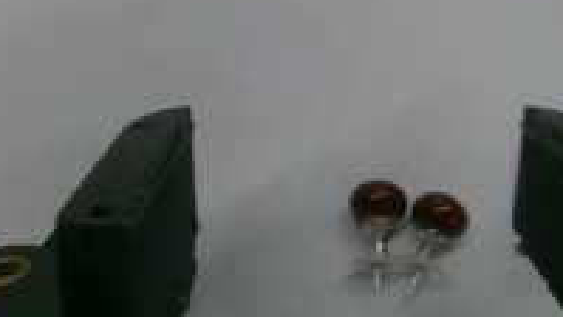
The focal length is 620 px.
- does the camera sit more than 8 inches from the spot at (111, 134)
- No
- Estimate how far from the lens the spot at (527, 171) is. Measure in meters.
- It's roughly 0.096 meters from the lens.
